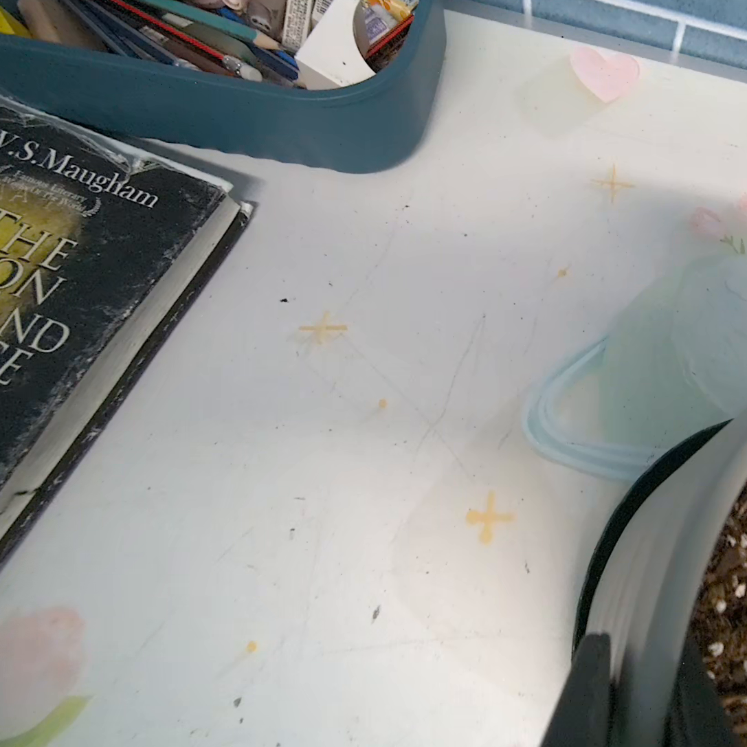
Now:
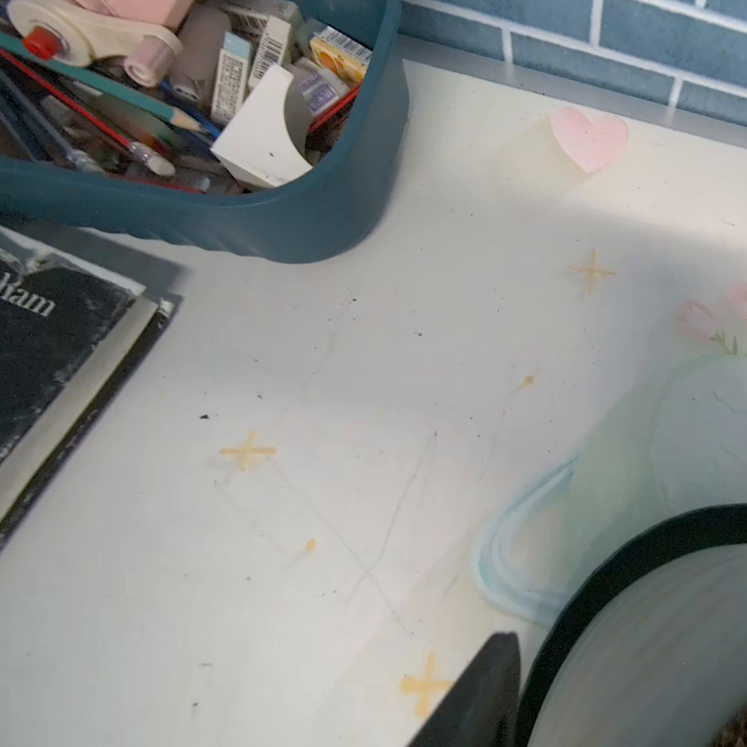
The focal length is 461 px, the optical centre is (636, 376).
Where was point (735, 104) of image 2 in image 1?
[733, 46]
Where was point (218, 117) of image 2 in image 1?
[288, 45]
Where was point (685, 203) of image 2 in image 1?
[692, 129]
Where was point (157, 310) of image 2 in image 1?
[240, 210]
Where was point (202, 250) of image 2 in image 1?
[275, 162]
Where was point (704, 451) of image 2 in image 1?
[719, 332]
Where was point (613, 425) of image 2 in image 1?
[638, 310]
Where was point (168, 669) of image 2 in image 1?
[265, 502]
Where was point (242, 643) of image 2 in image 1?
[328, 482]
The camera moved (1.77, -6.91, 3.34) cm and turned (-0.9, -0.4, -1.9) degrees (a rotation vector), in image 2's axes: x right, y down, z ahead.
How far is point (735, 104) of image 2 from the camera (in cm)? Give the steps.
Match in image 1: (733, 46)
Lens distortion: small, but non-square pixels can throw off triangulation
Depth ≈ 34.2 cm
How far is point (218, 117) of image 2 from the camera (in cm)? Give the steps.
Match in image 1: (288, 45)
Lens distortion: small, but non-square pixels can throw off triangulation
Depth ≈ 23.5 cm
